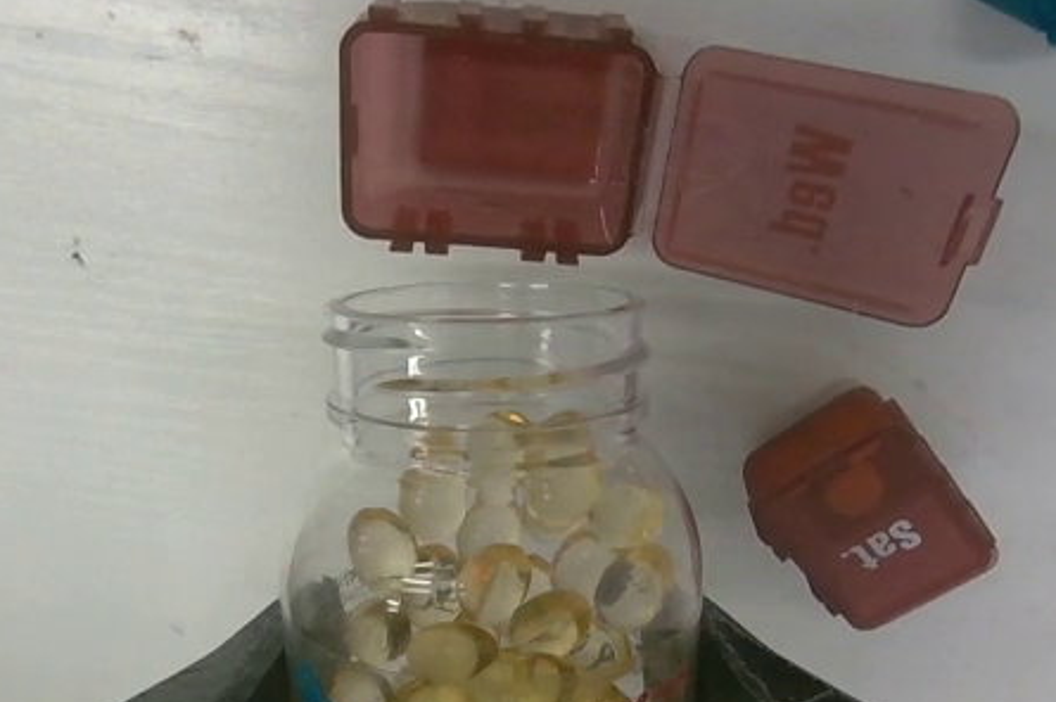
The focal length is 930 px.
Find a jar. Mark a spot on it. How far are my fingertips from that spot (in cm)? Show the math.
Where the fingertips would meet: pixel (498, 596), depth: about 14.9 cm
Jar: pixel (492, 589), depth: about 9.4 cm
Ahead = object depth - fingertip depth = 9.4 - 14.9 = -5.5 cm
Right of the fingertips: about 0.0 cm
Down from the fingertips: about -0.7 cm
Straight-line distance = sqrt(ahead^2 + right^2 + down^2) = sqrt((-5.5)^2 + 0.0^2 + (-0.7)^2) = 5.5 cm
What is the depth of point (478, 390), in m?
0.086
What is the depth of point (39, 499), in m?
0.176
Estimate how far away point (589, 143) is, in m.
0.114
